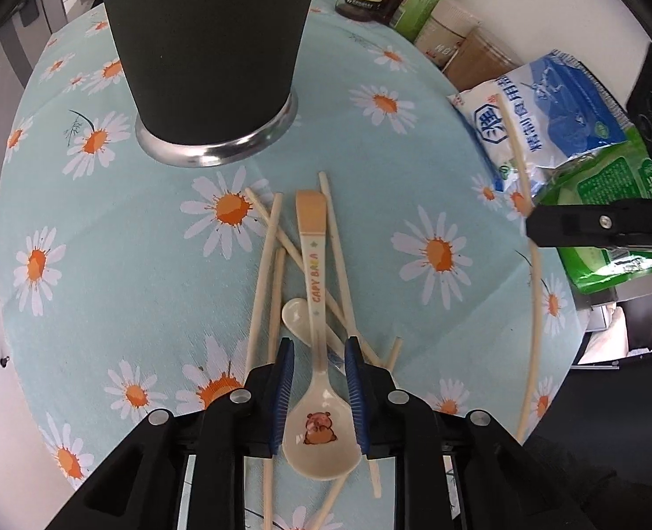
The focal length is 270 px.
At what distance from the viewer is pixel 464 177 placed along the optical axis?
0.20m

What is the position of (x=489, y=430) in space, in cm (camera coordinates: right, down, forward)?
(4.7, 4.7, 5.7)

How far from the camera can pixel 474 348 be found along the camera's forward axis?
162 mm

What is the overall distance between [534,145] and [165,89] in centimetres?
29.7

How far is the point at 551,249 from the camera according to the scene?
214 mm

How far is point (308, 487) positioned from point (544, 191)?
1.105 ft

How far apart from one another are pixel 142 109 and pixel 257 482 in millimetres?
223

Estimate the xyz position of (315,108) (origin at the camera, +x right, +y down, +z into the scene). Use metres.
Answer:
(-0.007, -0.117, 0.179)

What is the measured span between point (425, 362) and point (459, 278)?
63 millimetres

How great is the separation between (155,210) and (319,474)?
169 millimetres

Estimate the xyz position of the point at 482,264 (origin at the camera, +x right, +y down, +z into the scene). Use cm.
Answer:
(11.8, -0.2, 18.0)

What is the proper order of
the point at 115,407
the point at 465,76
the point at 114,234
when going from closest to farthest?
the point at 115,407 → the point at 114,234 → the point at 465,76

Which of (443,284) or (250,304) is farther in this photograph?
(443,284)

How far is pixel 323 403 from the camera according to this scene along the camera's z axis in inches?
4.95

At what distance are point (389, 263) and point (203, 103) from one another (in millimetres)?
138

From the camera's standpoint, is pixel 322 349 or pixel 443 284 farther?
pixel 443 284

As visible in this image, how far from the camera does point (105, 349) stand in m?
0.11

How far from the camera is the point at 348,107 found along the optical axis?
186 mm

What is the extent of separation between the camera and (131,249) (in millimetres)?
125

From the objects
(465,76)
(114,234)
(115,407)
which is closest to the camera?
(115,407)

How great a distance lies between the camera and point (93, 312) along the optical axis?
0.361ft

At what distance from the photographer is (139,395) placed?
0.11m

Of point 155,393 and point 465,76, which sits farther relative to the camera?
point 465,76
